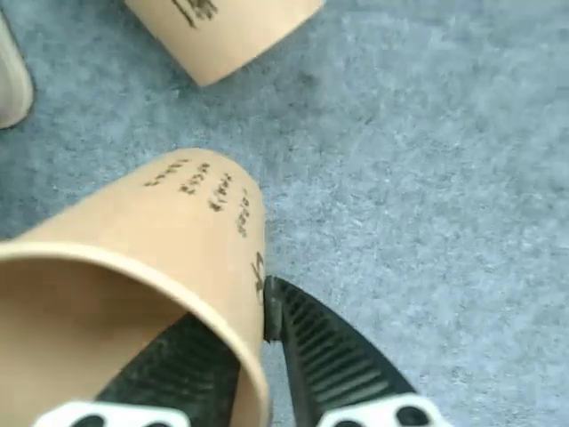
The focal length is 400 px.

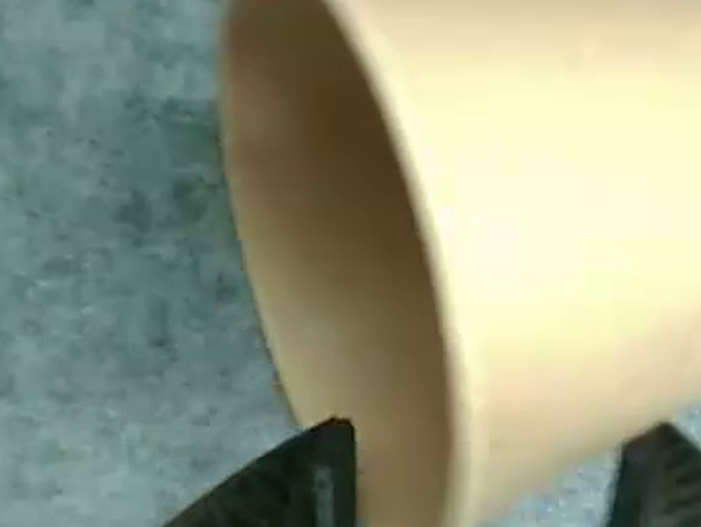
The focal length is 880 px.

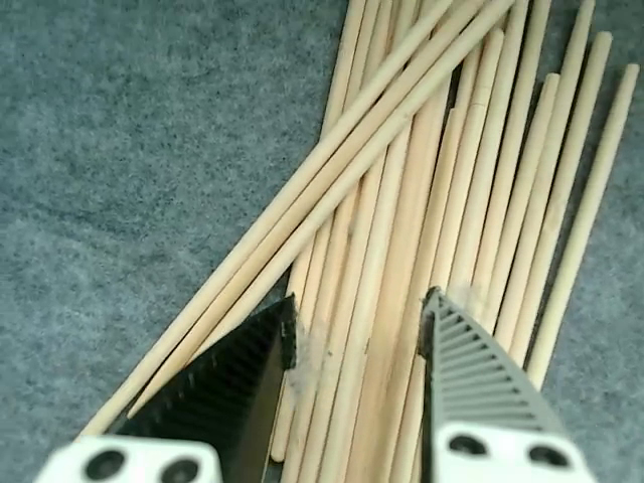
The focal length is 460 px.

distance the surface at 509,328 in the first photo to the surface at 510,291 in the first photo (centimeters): 2.6
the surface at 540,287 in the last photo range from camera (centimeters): 14.5
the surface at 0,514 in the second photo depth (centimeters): 14.6
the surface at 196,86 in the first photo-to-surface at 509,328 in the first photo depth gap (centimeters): 5.0
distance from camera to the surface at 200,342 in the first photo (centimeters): 9.7
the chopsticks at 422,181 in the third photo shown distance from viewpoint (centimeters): 14.1
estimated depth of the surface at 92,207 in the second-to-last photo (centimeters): 14.5
